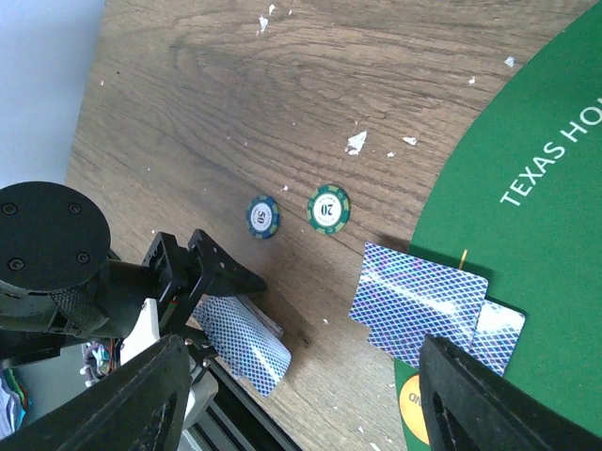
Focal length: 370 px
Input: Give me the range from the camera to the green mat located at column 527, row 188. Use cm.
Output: 21.7
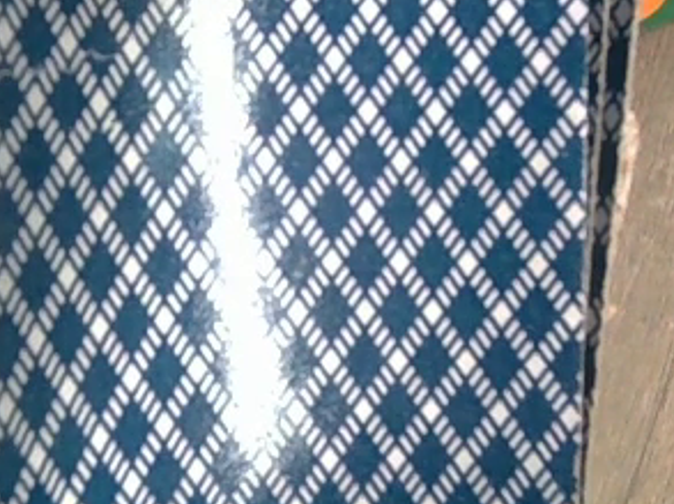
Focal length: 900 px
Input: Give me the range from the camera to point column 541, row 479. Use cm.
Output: 5.4
